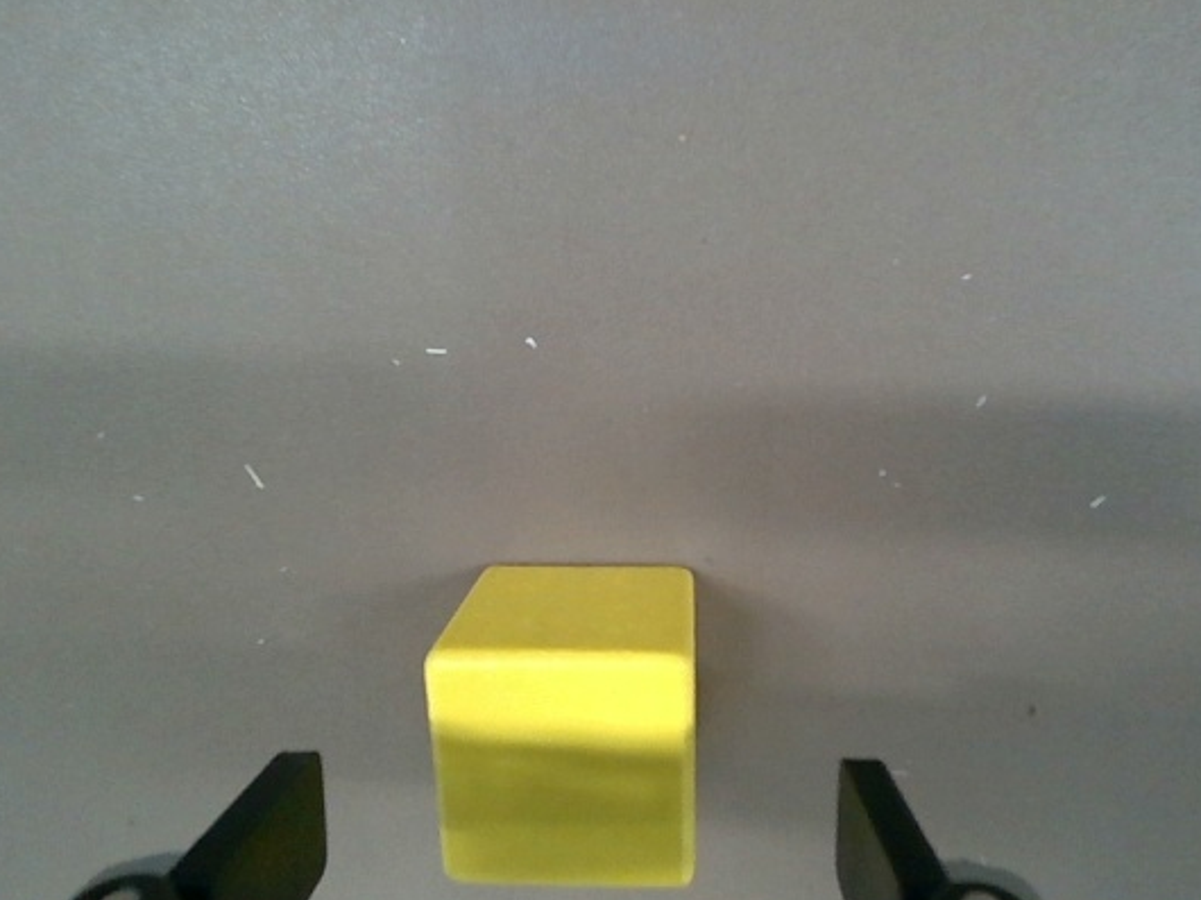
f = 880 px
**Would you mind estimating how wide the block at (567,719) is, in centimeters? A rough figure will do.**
I'd say 5 cm.

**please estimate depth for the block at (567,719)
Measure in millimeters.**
The block at (567,719) sits about 165 mm away.

